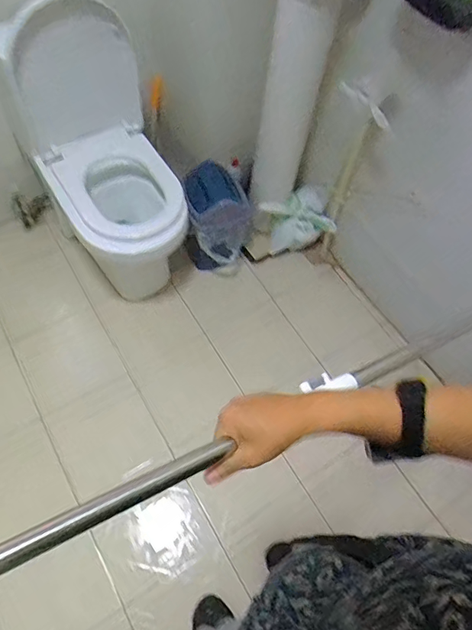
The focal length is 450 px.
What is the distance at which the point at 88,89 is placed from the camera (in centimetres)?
120.9

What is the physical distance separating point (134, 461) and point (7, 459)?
1.192ft

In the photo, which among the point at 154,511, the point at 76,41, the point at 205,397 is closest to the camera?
the point at 76,41

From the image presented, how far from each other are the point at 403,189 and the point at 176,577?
125.3 cm

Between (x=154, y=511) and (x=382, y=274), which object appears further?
(x=382, y=274)

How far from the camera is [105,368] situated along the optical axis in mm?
1425

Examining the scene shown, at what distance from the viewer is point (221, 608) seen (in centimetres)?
114.3

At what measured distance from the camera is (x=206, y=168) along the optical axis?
1.365 metres

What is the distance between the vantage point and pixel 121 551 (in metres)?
1.209

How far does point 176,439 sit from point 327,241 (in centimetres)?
83.8

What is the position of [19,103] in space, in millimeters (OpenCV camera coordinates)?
(-570, -556, 1175)

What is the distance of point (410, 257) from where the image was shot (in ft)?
4.700

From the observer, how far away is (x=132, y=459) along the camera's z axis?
131.4 cm

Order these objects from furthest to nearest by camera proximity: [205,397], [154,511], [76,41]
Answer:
[205,397] > [154,511] > [76,41]

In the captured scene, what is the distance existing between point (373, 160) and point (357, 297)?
0.523 m

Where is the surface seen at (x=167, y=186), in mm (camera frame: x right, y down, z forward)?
(-200, -374, 1307)

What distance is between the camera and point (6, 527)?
120.0 centimetres

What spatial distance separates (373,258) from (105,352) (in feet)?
3.081

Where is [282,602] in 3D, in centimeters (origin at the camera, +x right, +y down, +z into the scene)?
(4.4, 27.6, 42.8)

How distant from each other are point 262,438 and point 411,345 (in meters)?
1.219

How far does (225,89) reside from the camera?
1.380m

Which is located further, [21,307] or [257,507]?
[21,307]

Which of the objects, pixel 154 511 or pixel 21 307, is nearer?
pixel 154 511
